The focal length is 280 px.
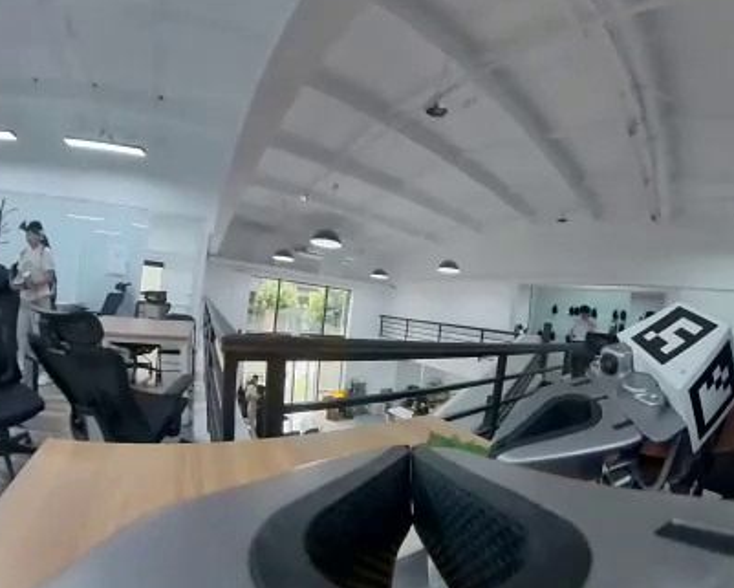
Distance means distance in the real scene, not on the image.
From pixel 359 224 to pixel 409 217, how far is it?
1.300m

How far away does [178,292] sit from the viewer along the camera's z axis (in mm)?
4761

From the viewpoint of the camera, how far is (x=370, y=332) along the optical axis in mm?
7331

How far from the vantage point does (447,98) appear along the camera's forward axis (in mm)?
2982

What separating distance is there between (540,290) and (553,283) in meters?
0.462

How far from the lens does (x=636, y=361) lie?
150 mm

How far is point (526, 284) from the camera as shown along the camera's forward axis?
5.628 metres

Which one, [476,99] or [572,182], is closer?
[476,99]

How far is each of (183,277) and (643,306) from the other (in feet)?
29.498

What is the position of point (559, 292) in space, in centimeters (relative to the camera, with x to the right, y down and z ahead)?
(421.6, -9.2, 521.6)

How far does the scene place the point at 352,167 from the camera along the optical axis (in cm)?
486.7

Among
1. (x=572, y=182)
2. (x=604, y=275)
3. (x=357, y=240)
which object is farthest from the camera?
(x=357, y=240)

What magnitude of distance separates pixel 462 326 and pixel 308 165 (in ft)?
15.516

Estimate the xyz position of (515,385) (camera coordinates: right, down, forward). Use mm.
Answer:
(2656, 1661, 4376)

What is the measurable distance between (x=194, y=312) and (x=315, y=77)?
14.016 feet

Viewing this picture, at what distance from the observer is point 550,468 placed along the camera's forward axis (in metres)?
0.136

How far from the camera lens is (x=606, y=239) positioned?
14.285 ft

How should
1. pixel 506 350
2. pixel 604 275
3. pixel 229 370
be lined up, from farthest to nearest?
pixel 604 275 → pixel 506 350 → pixel 229 370

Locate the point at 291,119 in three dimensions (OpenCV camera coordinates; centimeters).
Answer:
(-117.7, -259.4, 382.3)

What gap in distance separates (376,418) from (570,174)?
260.40 inches

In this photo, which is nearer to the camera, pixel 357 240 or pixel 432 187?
pixel 432 187

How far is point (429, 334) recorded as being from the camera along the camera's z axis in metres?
6.668

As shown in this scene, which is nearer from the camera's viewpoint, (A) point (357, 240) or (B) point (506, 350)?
(B) point (506, 350)
